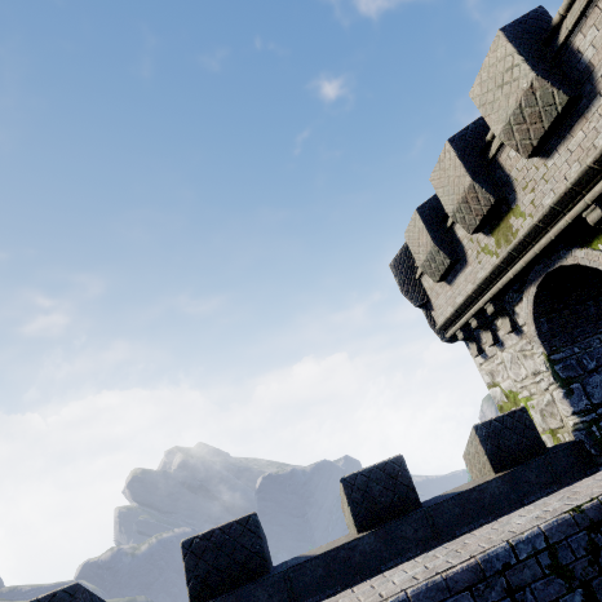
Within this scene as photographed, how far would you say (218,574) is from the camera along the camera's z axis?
7.70 metres

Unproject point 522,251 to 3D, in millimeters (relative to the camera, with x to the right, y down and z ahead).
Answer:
(4609, -1060, 8144)

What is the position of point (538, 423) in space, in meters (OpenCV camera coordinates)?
(5.85, 2.95, 9.99)

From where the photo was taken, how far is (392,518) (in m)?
8.04

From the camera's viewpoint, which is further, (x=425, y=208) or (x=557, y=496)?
(x=425, y=208)

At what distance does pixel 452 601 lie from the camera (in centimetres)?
395

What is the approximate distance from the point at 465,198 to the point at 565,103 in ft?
9.69

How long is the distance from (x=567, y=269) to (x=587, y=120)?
3.49 metres

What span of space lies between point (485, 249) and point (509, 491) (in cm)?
502

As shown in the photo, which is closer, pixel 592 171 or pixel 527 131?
pixel 592 171

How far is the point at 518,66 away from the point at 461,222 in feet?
11.9

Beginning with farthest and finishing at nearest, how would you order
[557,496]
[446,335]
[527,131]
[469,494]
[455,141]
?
[446,335]
[455,141]
[469,494]
[527,131]
[557,496]

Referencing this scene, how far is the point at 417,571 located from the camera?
14.4 ft

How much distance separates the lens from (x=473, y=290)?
10128 millimetres

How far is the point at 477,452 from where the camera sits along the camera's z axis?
884cm

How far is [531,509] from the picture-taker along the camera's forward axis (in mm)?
4880

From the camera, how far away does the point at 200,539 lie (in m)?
7.90

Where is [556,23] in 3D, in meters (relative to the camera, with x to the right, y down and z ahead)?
(4.00, -4.36, 5.80)

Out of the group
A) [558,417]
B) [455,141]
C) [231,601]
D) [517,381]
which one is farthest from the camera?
[517,381]

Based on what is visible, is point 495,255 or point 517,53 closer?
point 517,53

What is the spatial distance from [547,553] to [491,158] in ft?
22.5

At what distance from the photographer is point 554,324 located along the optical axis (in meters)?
9.03

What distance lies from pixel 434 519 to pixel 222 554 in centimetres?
383
